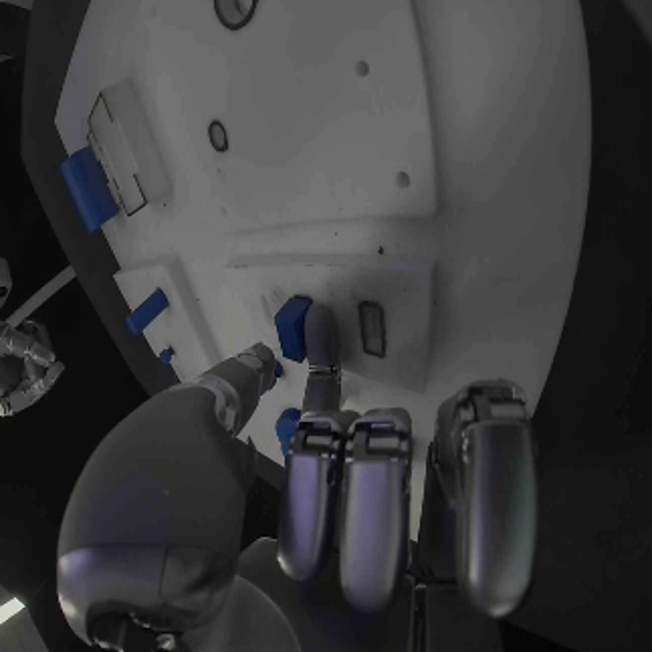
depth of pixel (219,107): 0.105 m
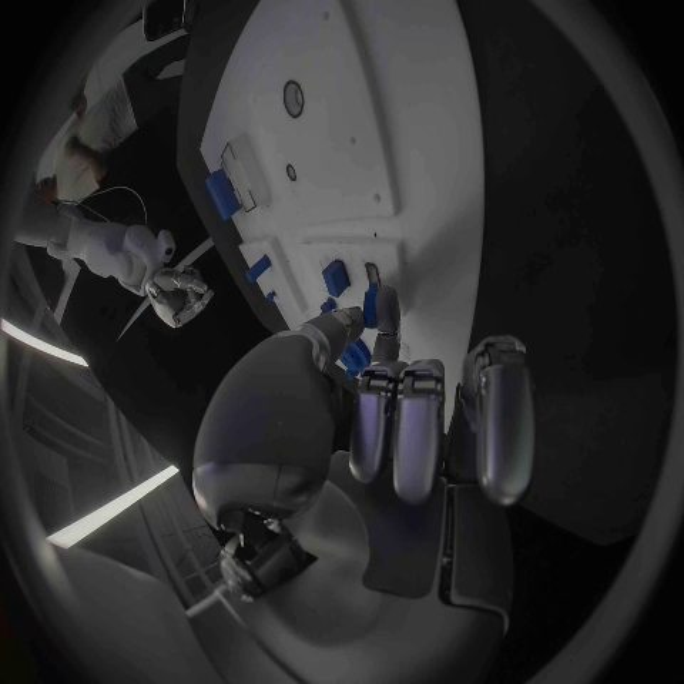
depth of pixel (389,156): 0.087 m
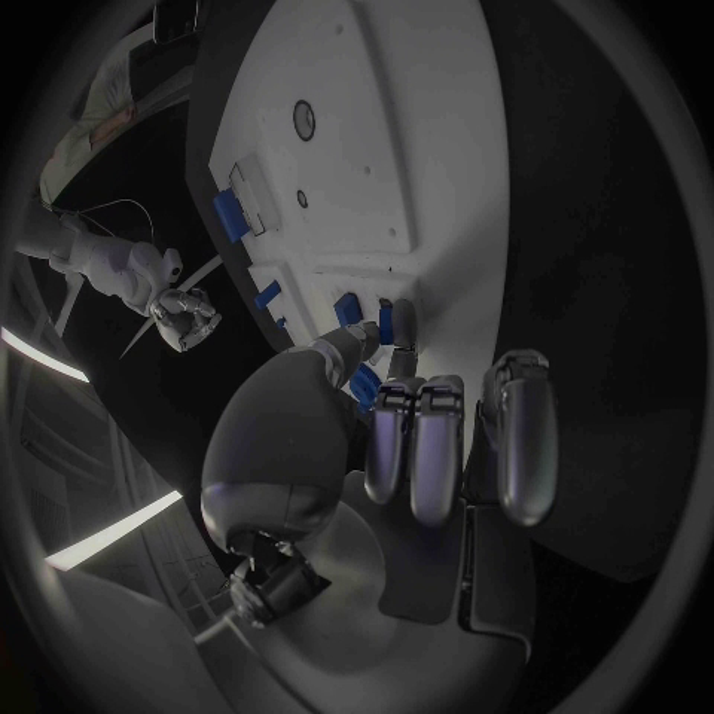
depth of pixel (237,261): 0.440 m
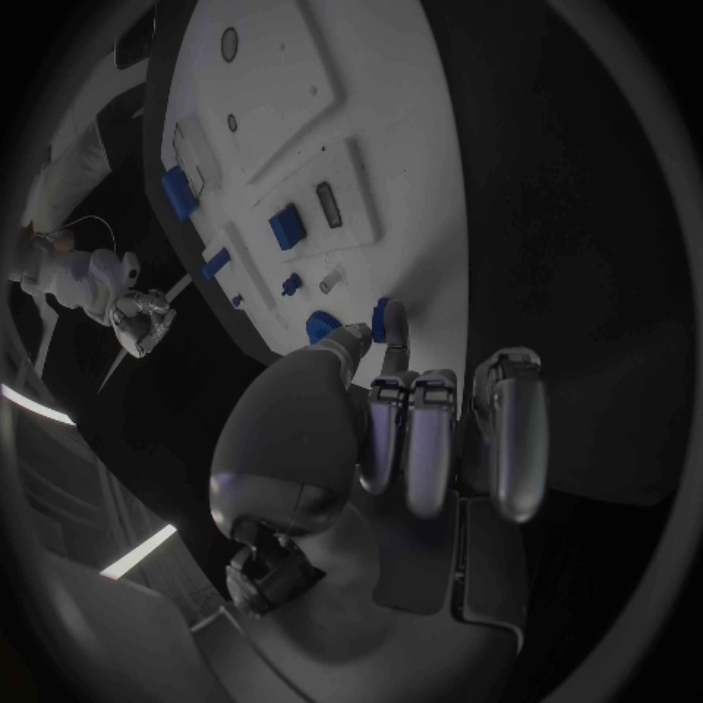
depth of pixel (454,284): 0.108 m
